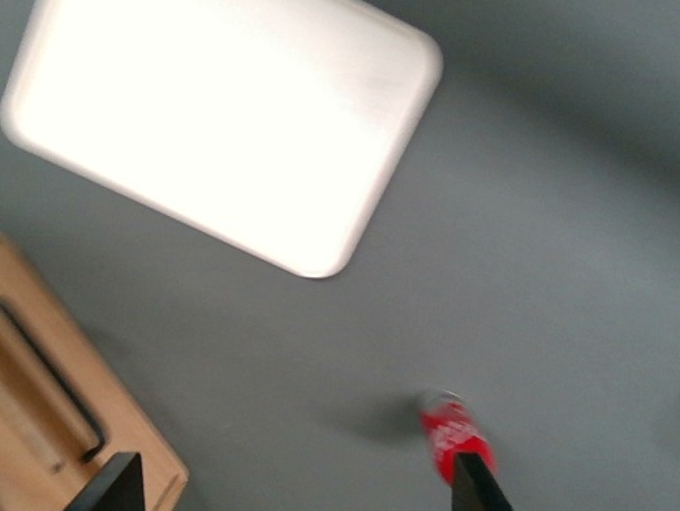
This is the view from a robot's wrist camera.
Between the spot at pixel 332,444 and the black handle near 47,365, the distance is 31.1 cm.
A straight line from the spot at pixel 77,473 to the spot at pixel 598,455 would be 55.1 cm long.
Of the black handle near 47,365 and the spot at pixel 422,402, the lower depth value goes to the black handle near 47,365.
